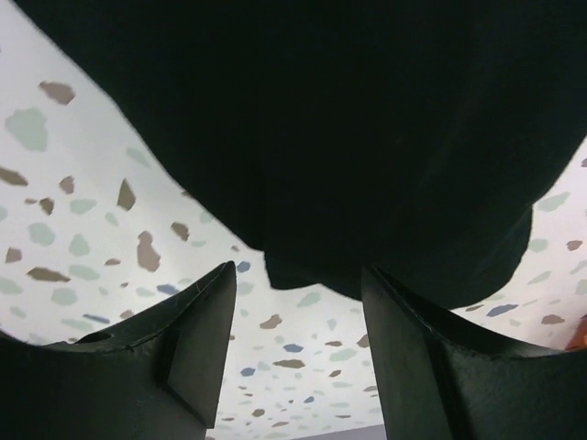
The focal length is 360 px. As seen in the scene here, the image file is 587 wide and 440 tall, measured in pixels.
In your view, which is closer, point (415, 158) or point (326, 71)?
point (326, 71)

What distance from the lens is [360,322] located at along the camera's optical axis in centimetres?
25.8

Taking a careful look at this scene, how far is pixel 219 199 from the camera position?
0.551ft

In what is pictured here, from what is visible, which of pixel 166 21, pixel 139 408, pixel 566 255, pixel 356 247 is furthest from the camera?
pixel 566 255

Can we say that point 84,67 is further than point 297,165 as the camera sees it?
No

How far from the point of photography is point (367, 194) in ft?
0.553

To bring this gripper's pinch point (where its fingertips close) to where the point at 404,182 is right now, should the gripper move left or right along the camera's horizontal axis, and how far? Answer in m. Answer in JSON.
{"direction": "right", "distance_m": 0.049}

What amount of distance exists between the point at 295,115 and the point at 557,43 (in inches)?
3.80

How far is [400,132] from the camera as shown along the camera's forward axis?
0.148 m

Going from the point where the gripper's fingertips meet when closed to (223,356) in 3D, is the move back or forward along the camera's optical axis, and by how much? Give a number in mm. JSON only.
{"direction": "back", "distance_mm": 24}

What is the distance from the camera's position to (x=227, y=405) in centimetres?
34.3

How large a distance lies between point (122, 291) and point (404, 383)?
0.182 metres

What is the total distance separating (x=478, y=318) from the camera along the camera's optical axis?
26.8cm

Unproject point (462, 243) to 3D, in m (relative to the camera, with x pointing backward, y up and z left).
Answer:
(-0.185, -0.009, -0.083)

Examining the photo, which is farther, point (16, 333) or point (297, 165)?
point (16, 333)

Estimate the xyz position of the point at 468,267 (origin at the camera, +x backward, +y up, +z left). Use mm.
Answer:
(-197, -23, -92)

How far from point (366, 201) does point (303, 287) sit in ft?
0.250

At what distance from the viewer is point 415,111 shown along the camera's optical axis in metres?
0.142

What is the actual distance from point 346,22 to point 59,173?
13.3cm

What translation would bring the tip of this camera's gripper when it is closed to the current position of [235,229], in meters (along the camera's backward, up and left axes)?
(-0.034, 0.016, 0.032)

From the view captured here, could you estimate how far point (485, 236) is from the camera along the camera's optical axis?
182mm

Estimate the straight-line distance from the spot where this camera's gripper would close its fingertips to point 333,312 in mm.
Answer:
108

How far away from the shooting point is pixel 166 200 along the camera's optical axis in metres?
0.170

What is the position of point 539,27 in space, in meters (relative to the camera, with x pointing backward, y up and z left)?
(-0.123, 0.069, -0.082)

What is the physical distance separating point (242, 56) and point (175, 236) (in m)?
0.100

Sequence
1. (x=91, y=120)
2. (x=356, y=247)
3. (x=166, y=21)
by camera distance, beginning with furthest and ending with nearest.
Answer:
(x=356, y=247) → (x=91, y=120) → (x=166, y=21)

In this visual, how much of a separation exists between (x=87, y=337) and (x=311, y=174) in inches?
4.29
